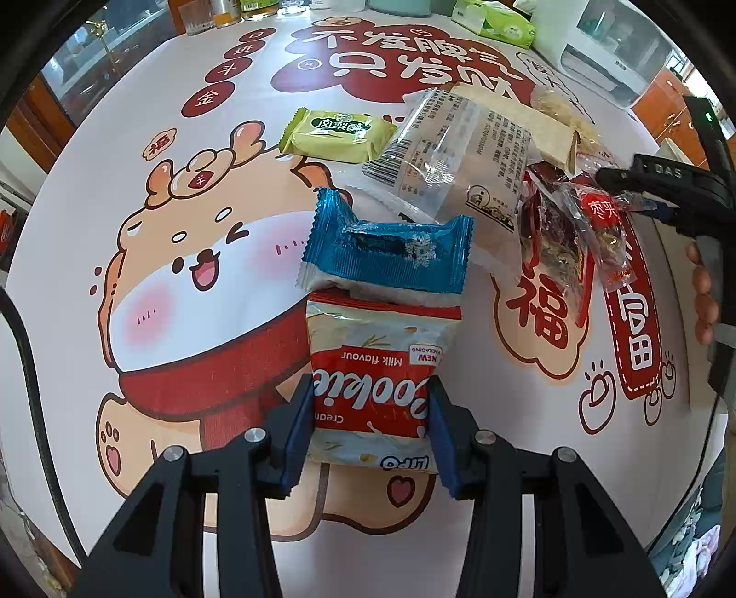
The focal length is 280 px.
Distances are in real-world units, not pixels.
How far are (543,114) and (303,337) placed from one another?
238 millimetres

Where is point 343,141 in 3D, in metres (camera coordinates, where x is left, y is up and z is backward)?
(0.013, 0.097, -0.141)

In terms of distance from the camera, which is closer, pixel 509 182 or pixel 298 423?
pixel 298 423

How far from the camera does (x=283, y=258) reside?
0.446ft

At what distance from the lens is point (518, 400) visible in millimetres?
125

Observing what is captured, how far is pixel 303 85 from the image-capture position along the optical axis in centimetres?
17.9

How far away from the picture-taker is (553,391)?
0.127 m

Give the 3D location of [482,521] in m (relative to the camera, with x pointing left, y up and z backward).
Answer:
(-0.026, -0.046, -0.046)

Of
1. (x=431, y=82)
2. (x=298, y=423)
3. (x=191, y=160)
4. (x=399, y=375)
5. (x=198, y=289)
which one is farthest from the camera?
(x=431, y=82)

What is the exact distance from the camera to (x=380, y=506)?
4.26 inches

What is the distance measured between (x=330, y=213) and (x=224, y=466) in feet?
0.318

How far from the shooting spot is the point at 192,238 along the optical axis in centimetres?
13.6

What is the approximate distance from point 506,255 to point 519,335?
0.151 feet

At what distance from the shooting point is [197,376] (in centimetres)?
11.8

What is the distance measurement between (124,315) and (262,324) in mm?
94

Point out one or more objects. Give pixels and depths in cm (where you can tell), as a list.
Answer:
- table (137,137)
- cookie packet (377,382): 10.4 cm

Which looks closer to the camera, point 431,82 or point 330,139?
point 330,139

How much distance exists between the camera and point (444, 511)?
0.357 feet
